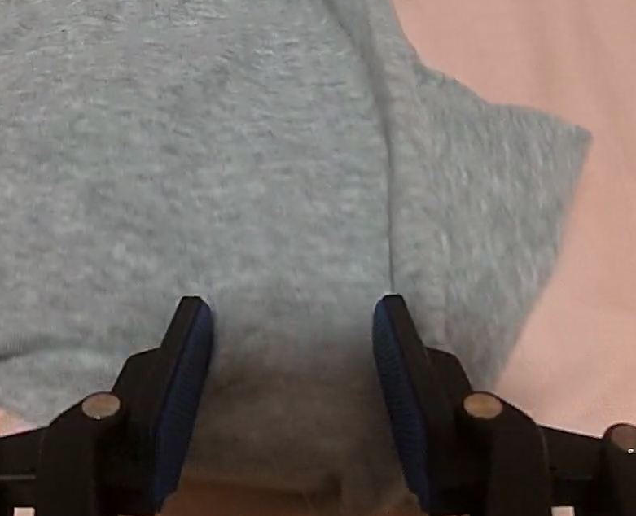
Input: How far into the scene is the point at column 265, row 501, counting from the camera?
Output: roughly 0.110 m
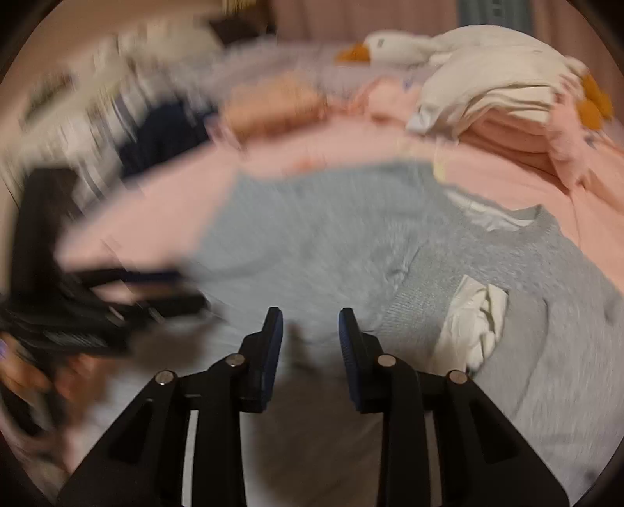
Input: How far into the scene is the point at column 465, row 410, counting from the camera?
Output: roughly 0.050 m
